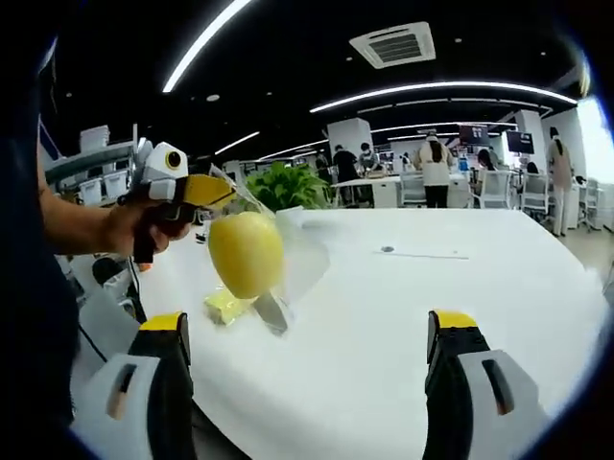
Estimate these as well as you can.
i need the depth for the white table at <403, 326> Around 27.8 cm
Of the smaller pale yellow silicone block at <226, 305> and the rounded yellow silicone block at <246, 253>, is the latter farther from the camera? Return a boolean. False
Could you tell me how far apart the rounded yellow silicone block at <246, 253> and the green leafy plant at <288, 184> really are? Around 66.5 cm
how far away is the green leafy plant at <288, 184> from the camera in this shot Around 78.7 cm
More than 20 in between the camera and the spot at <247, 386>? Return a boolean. False
